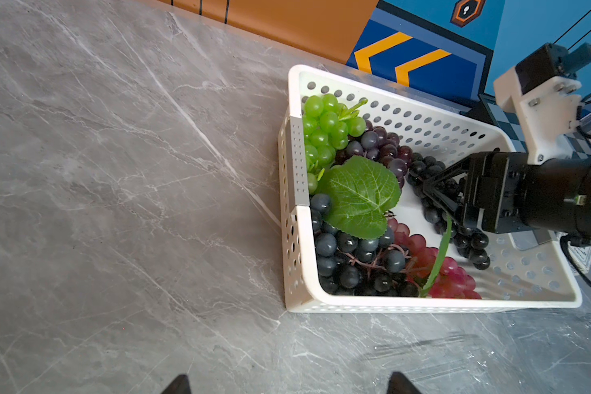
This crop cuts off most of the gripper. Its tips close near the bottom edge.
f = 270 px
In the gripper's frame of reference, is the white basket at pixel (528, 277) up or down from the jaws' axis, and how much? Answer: down by 8.8 cm
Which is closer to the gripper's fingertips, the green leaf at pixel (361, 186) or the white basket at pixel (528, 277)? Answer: the green leaf
